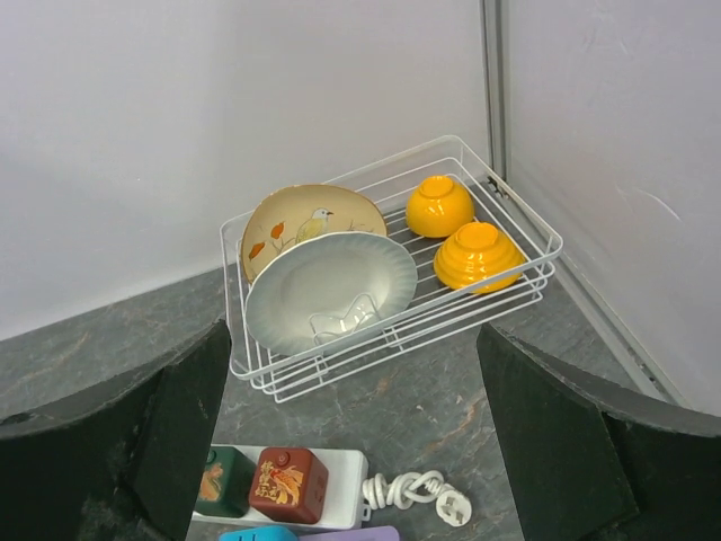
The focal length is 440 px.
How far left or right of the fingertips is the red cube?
I need to move sideways to line up with the red cube, and the move is 61 mm left.
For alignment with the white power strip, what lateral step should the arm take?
The TCP must translate sideways to align with the white power strip, by 11 mm left.
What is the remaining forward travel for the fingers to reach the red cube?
Moving straight along its axis, the tool tip reaches the level of the red cube after 39 mm.
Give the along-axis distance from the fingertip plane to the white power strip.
The forward offset of the white power strip from the gripper's fingertips along the approach axis is 64 mm.
